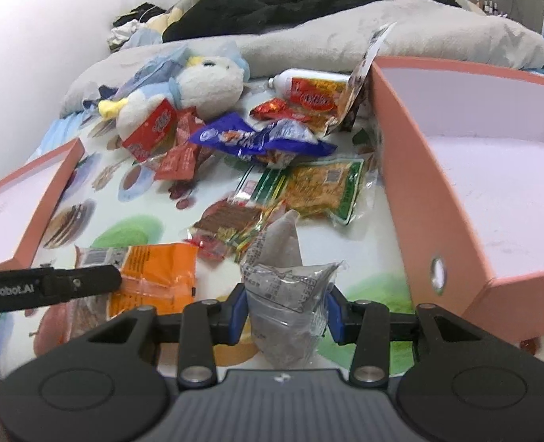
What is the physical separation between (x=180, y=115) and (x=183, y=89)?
4.2cm

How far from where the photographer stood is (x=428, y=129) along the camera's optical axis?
1.149ft

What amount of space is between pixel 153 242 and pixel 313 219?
0.599 ft

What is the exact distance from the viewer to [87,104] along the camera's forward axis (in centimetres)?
47.5

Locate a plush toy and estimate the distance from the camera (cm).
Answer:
[199,85], 41.3 cm

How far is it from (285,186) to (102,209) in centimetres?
27.3

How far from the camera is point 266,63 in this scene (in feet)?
1.737

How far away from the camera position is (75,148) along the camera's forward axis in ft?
1.590

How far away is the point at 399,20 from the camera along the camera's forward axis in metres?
0.535

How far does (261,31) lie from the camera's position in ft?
1.932

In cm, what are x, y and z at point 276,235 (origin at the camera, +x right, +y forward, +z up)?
(0.2, 15.4, -0.8)

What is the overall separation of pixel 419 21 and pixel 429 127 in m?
0.409

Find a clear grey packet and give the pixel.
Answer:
(285, 291)

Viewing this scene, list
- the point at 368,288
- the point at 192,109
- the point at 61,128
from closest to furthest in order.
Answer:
1. the point at 368,288
2. the point at 192,109
3. the point at 61,128

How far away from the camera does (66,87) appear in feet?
3.838

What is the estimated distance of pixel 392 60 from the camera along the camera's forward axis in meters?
0.290

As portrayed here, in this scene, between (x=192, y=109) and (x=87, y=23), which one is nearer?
(x=192, y=109)

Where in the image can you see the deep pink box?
(477, 180)

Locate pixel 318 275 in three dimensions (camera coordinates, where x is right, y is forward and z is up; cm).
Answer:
(2.0, 12.5, -2.4)

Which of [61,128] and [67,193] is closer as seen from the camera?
[67,193]
